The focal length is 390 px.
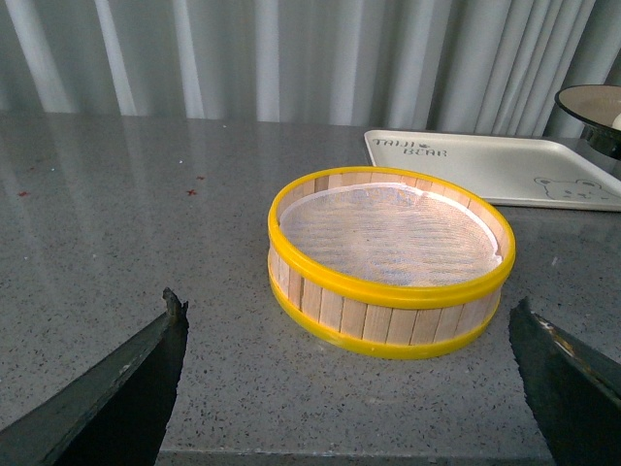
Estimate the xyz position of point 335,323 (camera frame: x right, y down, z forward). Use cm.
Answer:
(1.9, 6.4, 29.3)

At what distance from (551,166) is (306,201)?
49.5cm

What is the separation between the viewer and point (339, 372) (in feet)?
0.93

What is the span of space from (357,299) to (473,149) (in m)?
0.56

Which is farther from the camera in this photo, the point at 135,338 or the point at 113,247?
the point at 113,247

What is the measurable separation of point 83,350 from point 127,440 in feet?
0.85

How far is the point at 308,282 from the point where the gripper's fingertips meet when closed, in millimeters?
190

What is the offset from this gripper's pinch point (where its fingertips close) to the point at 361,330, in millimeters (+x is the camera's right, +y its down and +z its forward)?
(29, 47, 186)

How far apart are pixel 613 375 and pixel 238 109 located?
818 millimetres

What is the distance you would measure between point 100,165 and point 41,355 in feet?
1.23

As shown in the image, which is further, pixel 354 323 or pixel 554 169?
pixel 554 169

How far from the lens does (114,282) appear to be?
1.164 ft

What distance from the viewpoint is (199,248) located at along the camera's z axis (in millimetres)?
407

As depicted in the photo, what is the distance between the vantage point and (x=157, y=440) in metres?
0.08

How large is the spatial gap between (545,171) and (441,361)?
1.624ft

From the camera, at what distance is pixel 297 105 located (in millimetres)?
791

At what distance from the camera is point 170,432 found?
239 mm

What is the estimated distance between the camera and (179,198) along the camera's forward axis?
0.50m

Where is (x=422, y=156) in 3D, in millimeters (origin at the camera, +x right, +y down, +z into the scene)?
(196, -143, 673)

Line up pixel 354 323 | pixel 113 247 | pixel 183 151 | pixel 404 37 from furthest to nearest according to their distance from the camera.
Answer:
1. pixel 404 37
2. pixel 183 151
3. pixel 113 247
4. pixel 354 323

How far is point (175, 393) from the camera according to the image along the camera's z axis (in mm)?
92

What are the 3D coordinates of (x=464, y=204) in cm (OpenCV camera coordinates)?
(16.1, -3.6, 40.4)

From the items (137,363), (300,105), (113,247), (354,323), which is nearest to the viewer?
(137,363)

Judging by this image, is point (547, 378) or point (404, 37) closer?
point (547, 378)

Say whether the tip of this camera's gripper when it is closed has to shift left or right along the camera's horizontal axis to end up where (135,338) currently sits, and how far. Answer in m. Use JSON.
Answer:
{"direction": "left", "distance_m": 0.046}

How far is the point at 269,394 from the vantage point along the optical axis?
265mm

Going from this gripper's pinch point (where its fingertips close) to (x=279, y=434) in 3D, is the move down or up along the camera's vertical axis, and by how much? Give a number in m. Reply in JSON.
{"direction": "down", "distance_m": 0.101}
